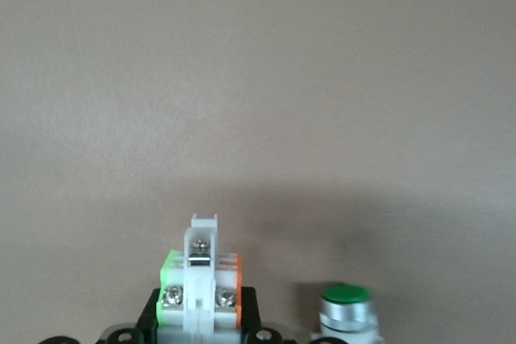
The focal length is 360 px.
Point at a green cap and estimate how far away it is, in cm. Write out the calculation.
Position in the image: (345, 293)
Edge pixels: (323, 294), (370, 294)
Span in pixels = 370 - 323 = 47 px
True span ≈ 2.5 cm
Depth = focal length × true span / span in pixels = 360 × 2.5 / 47 = 19.1 cm
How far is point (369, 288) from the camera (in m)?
0.207
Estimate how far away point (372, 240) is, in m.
0.206
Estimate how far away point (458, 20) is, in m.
0.197
